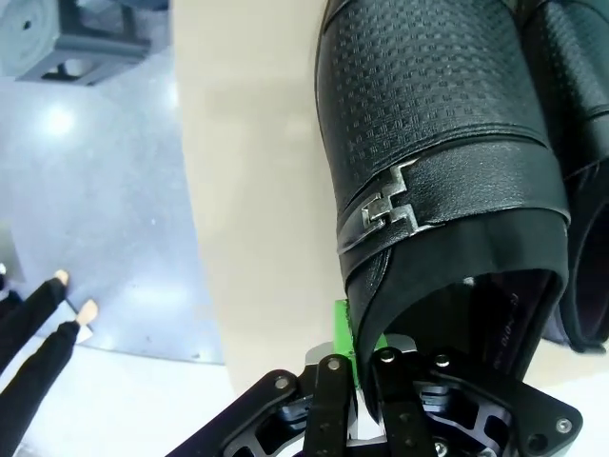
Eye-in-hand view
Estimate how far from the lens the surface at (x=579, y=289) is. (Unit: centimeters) Depth: 14.7 centimetres.
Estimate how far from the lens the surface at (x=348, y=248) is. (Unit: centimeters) Depth: 11.8 centimetres.
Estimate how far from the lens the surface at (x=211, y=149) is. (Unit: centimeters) Depth: 21.0 centimetres.
